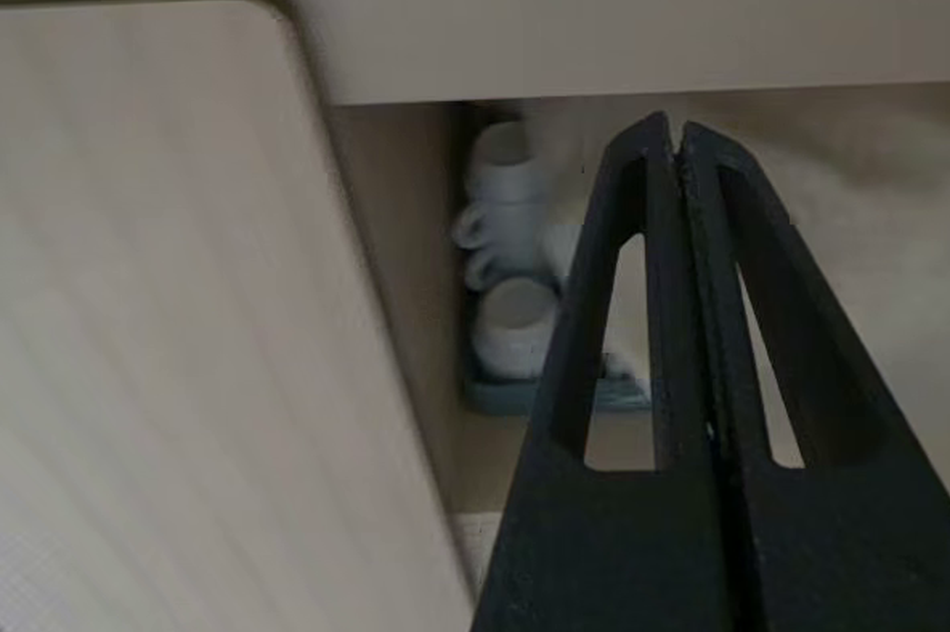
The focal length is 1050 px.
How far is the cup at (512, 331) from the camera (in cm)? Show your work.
True size ≈ 7.7 cm
Edges: (502, 379), (524, 279)
Size in pixels = √((524 − 502)² + (379 − 279)²) = 102 px
Distance from the camera = focal length × true size / size in pixels = 1050 × 7.7 / 102 = 79.3 cm
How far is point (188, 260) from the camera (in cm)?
52.7
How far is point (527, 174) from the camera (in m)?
0.749
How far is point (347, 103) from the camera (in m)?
0.476
